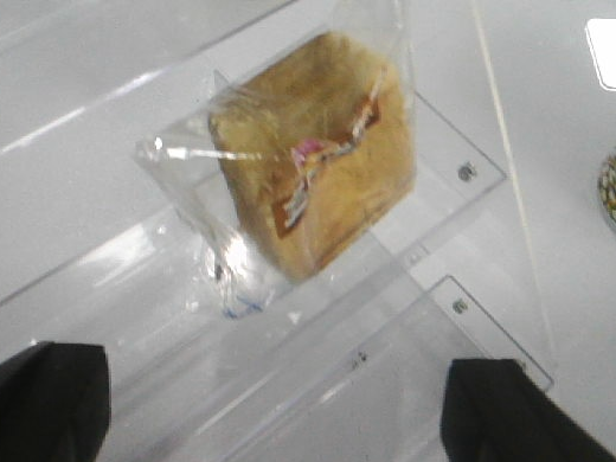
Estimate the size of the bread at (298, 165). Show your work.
True size: about 7.7 cm
Endpoints: (236, 205), (404, 99)
Size in the image = sqrt((404 - 236)^2 + (205 - 99)^2) = 199 px
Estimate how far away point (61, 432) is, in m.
0.083
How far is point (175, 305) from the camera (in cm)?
36.0
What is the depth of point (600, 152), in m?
0.424
